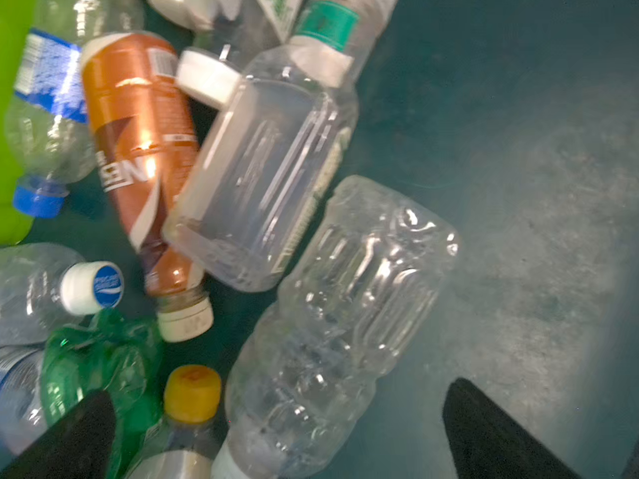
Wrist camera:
tool tip to the blue label at pixel (47,78) (inches):
8.1
approach-axis distance from the gripper tips to the blue-capped bottle at pixel (84,9) (inches):
6.3
gripper lateral delta to the blue-capped bottle at pixel (84,9) (inches; positive means right):
-4.2
